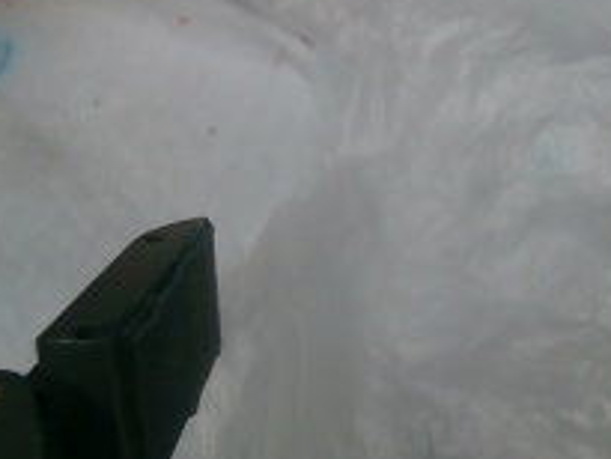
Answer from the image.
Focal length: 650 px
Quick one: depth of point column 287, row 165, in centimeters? 18.9
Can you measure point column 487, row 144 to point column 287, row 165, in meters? 0.057
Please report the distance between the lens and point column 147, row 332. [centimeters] 7.5
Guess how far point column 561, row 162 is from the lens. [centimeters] 17.1
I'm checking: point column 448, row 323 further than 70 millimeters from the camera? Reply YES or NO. YES.
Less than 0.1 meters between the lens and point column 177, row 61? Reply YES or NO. NO.
